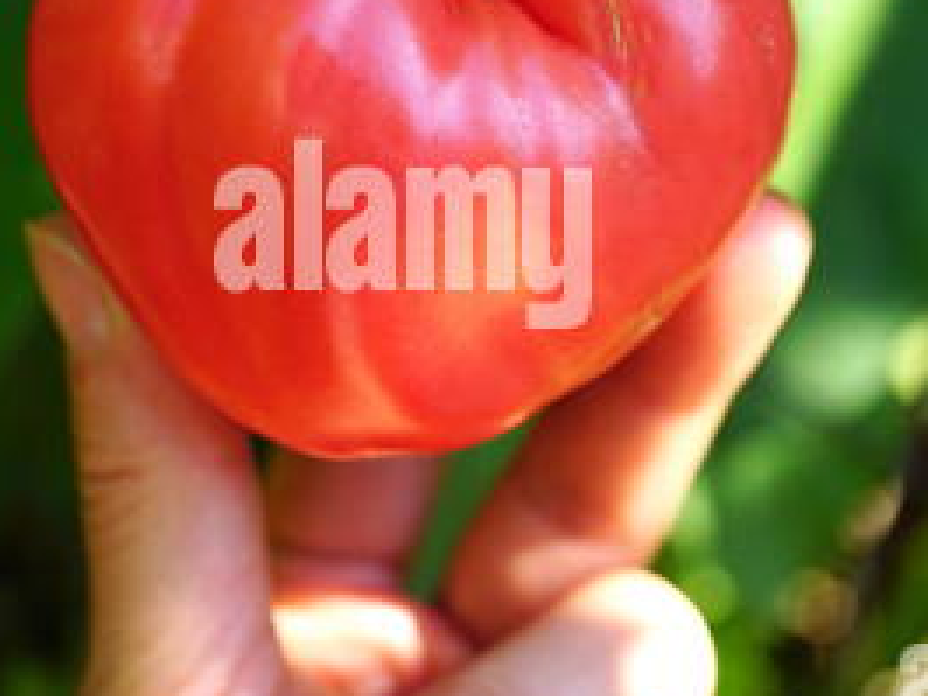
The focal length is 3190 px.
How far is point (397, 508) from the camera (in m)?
0.51
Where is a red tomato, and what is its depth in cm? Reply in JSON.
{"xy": [393, 89], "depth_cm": 38.0}
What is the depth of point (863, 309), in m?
0.56
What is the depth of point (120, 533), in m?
0.45
